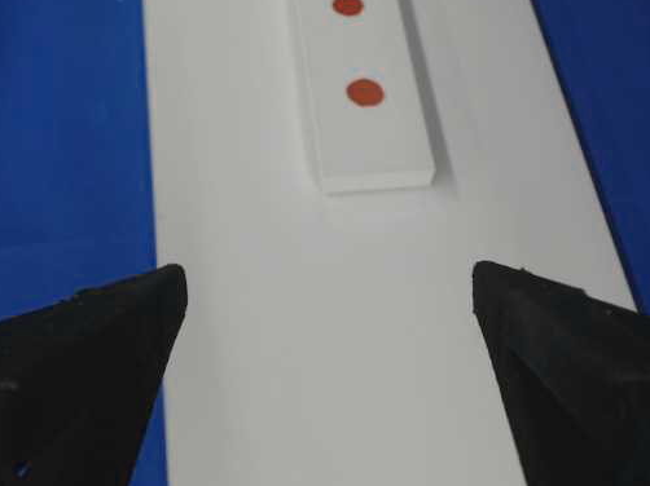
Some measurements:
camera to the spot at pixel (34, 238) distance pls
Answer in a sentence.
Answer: The spot at pixel (34, 238) is at a depth of 40.8 centimeters.
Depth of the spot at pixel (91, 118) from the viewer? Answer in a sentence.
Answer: The camera is separated from the spot at pixel (91, 118) by 44.4 centimeters.
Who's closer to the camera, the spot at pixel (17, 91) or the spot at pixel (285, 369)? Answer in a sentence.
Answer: Looking at the spot at pixel (17, 91) and the spot at pixel (285, 369), the camera sits closer to the spot at pixel (285, 369).
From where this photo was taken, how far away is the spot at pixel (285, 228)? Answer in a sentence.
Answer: The distance from the camera to the spot at pixel (285, 228) comes out to 41.9 centimeters.
